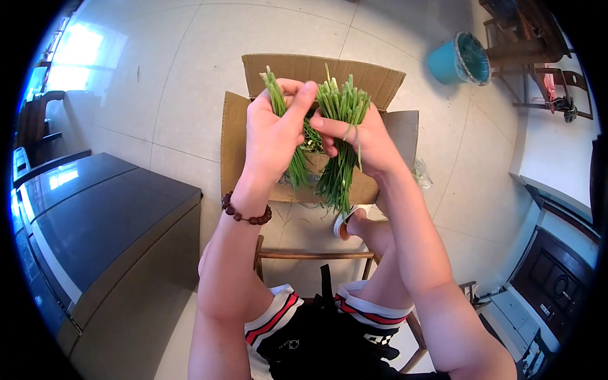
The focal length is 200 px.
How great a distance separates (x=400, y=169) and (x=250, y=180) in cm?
18.7

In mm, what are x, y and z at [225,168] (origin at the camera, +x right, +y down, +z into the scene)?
(-167, -34, 366)

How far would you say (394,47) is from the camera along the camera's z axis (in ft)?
2.272

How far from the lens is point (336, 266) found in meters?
1.084

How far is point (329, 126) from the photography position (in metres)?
0.218

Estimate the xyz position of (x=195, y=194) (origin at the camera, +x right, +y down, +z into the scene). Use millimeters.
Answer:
(-492, 39, 744)

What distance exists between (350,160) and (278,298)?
13.79 inches

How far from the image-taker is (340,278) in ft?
3.562

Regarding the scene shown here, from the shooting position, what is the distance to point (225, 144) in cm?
35.6

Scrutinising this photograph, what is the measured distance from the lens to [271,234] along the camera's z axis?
90.1 cm

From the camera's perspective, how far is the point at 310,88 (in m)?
0.195

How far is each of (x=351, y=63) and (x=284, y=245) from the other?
2.698 ft

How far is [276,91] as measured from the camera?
0.192 metres

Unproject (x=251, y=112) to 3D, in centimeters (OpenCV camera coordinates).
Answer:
(-6.6, -8.4, 20.5)

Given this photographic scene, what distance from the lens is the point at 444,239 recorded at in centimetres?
96.3

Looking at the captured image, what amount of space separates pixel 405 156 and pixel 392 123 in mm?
99
